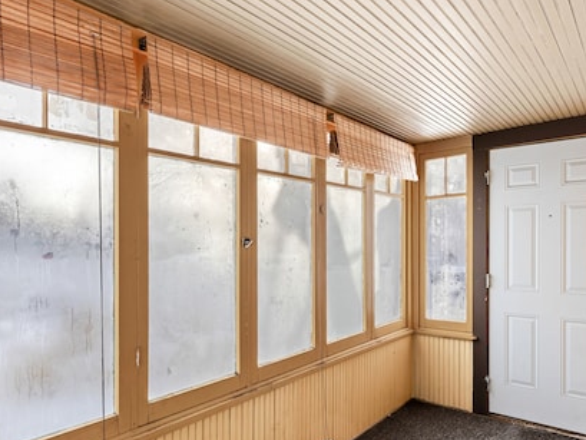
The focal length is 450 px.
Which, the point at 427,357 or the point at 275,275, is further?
the point at 427,357

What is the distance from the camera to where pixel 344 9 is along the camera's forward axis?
1907mm

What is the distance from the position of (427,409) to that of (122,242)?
11.1ft

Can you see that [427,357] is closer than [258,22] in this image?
No

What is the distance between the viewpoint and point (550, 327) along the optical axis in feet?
12.1

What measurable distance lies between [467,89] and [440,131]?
1086 millimetres

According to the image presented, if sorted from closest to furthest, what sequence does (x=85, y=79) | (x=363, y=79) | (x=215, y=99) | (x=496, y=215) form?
(x=85, y=79)
(x=215, y=99)
(x=363, y=79)
(x=496, y=215)

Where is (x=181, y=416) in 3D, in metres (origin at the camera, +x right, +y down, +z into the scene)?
(-0.54, 0.95, 2.11)

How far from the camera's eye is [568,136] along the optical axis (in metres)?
3.68

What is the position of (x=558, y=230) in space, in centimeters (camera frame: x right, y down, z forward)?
(214, 9, 369)

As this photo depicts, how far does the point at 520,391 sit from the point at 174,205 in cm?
335

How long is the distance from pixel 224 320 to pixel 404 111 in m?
2.03

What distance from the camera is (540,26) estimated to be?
212cm

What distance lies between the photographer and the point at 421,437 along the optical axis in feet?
11.3

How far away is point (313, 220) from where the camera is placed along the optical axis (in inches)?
123

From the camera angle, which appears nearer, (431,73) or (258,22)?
(258,22)

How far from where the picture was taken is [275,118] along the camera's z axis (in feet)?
8.76

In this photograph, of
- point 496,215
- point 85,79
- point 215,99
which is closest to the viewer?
point 85,79

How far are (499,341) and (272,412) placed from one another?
229cm

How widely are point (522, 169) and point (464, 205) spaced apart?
55cm

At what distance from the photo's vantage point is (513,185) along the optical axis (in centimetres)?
392

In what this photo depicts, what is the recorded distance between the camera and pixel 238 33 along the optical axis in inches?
84.5

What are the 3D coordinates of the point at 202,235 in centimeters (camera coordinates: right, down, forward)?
(-47, 9, 235)
